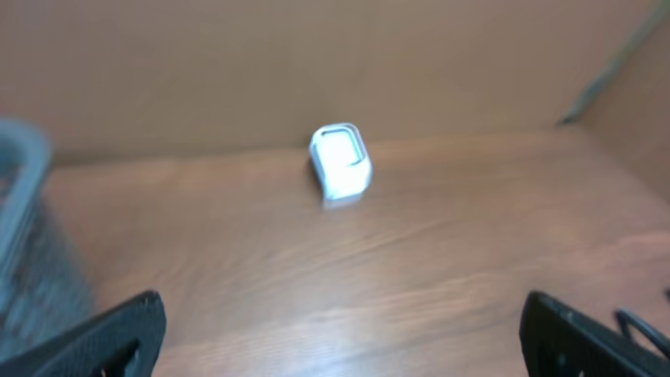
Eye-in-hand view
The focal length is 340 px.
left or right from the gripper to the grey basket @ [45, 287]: Left
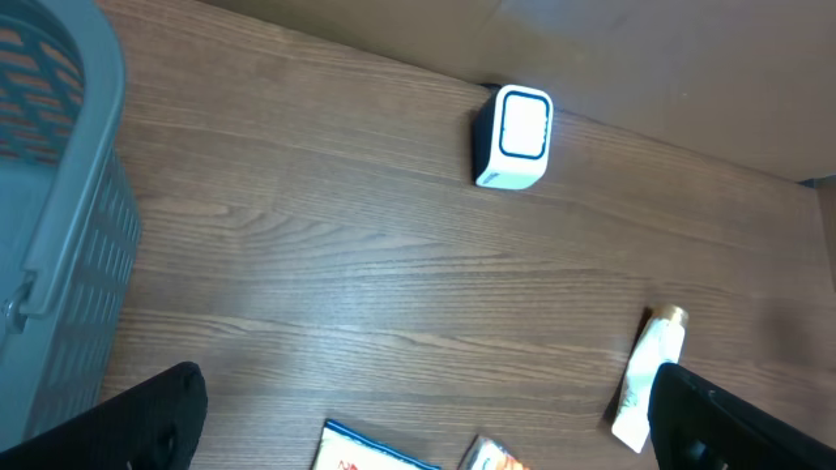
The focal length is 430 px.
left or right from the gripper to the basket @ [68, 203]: Left
